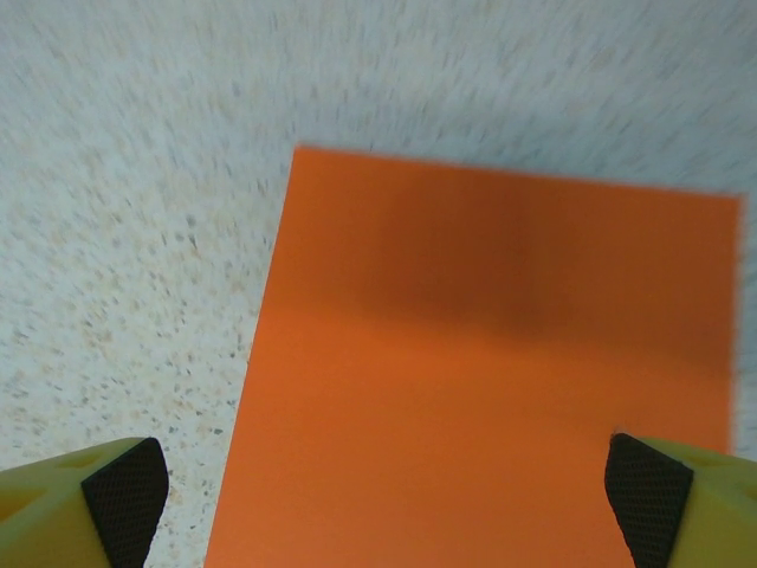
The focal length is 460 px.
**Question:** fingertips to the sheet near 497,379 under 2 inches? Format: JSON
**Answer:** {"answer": false}

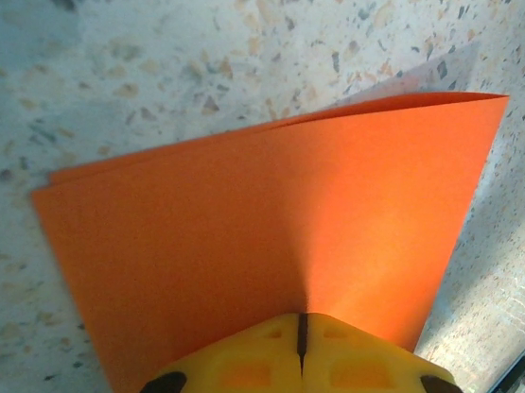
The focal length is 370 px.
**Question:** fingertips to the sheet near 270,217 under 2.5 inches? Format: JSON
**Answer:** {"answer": true}

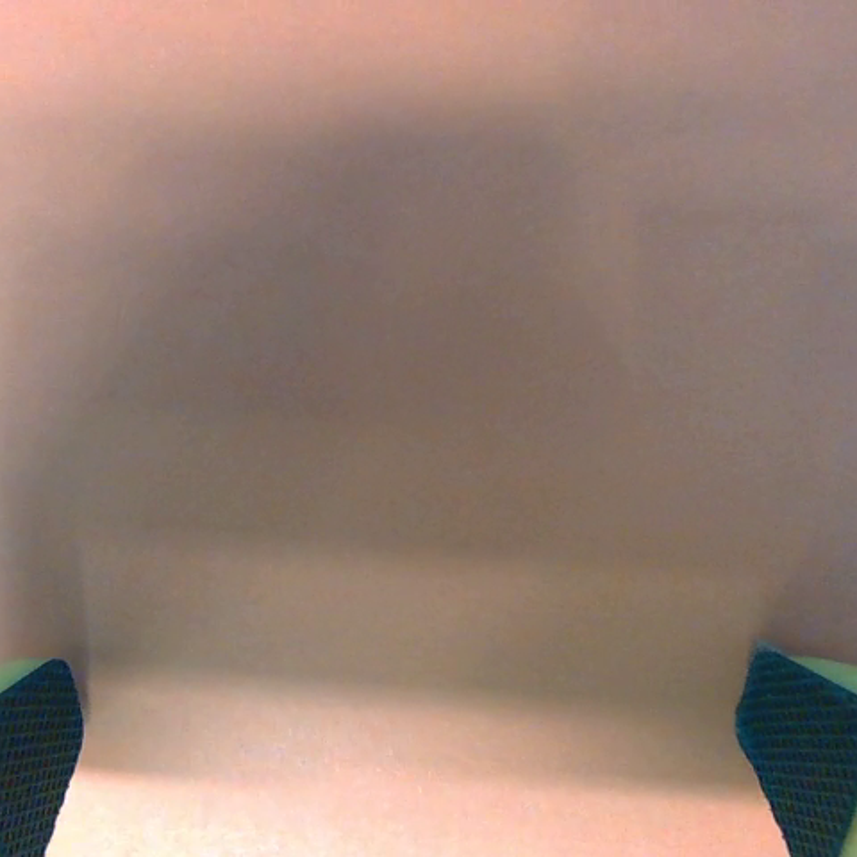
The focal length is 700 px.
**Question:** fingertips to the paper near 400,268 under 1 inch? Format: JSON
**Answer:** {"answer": false}

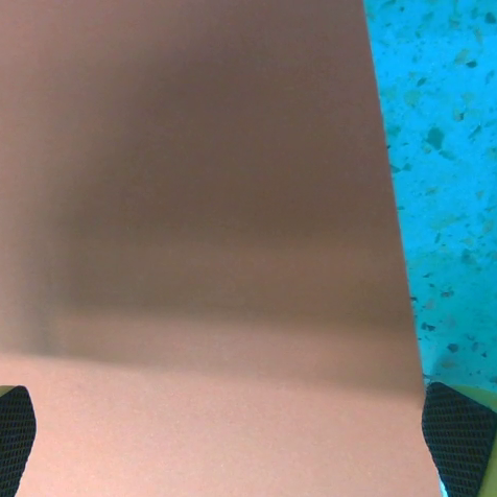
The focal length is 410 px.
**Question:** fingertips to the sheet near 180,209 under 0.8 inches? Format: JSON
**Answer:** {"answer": false}

